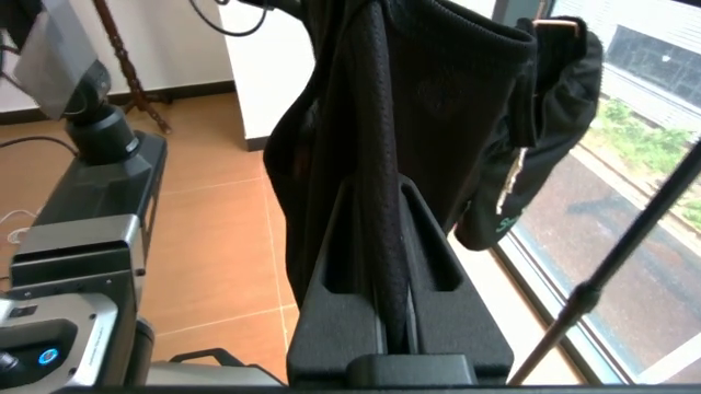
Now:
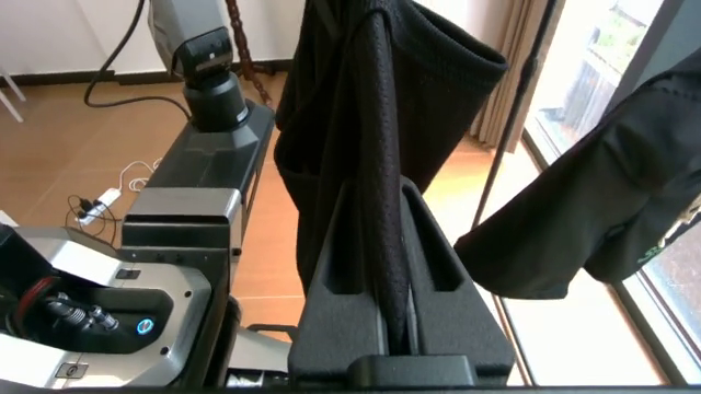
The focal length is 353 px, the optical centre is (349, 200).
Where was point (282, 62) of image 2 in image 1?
[179, 90]
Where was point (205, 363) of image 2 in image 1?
[118, 382]
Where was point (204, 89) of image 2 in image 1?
[89, 123]
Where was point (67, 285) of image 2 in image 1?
out of view
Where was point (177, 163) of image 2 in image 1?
[68, 198]
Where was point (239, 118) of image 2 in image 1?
[129, 149]
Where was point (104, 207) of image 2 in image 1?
out of view
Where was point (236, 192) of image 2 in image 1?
[133, 216]
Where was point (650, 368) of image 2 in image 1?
[532, 317]
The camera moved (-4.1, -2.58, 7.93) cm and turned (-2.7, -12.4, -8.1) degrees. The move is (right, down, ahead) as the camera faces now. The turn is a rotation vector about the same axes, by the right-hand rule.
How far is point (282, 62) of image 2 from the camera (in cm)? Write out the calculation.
Same point in image 1: (179, 90)
Lens distortion: small
With the camera's turn undone = (179, 90) rotated by (2.7, 12.4, 8.1) degrees = (280, 63)
Shift in x = 280 - 282 = -2 px, too small to triangulate
Depth ~ 240.9 cm
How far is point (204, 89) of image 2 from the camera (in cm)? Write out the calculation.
Same point in image 1: (89, 123)
Lens distortion: small
With the camera's turn undone = (89, 123) rotated by (2.7, 12.4, 8.1) degrees = (202, 88)
Shift in x = 202 - 204 = -2 px, too small to triangulate
Depth ~ 51.5 cm
